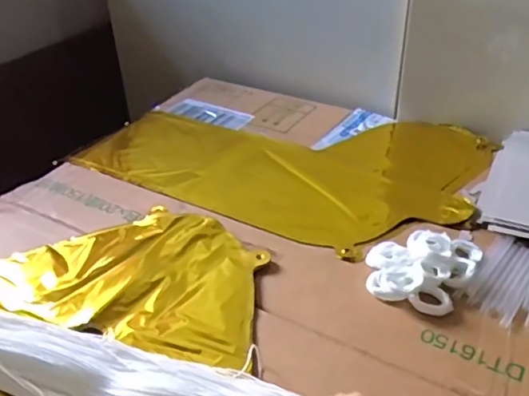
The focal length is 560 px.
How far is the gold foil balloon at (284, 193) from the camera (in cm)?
56.0
